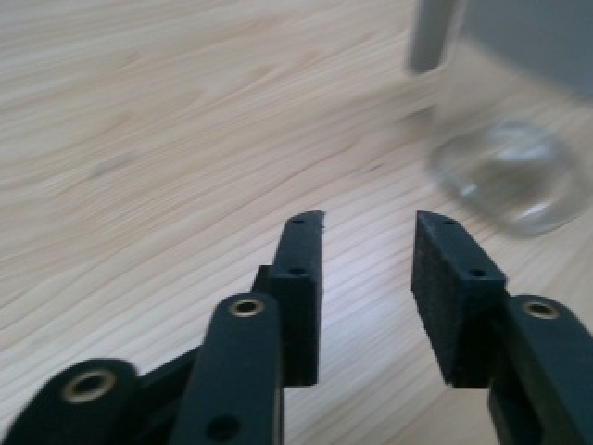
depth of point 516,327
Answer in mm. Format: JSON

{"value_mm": 62}

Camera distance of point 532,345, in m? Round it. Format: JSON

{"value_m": 0.06}

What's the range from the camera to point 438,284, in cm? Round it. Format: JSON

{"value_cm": 8}

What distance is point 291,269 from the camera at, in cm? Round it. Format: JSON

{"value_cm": 8}

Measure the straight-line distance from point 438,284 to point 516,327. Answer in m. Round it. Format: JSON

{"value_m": 0.02}

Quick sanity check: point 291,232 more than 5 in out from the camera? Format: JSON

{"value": false}

